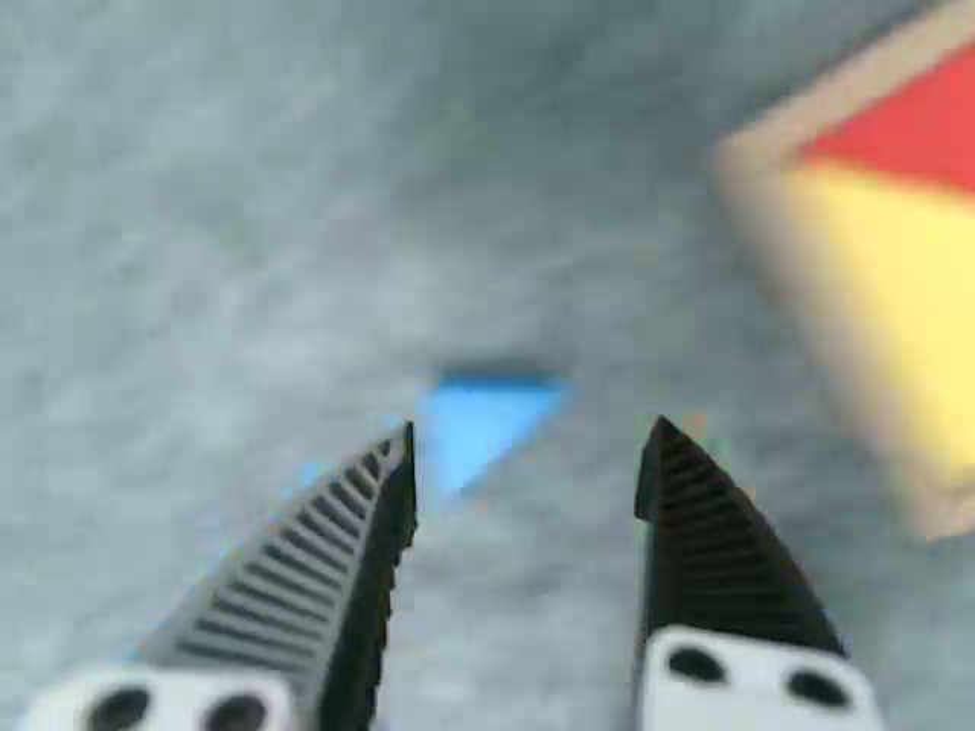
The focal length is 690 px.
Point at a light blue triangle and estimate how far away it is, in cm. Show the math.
Position in the image: (479, 418)
Edges: (445, 380), (505, 451)
Size in pixels = √((505 - 445)² + (451 - 380)²) = 93 px
True size ≈ 2.4 cm
Depth = focal length · true size / size in pixels = 690 · 2.4 / 93 = 17.8 cm
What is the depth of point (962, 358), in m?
0.160
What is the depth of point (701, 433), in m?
0.174
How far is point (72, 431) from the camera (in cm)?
18.2
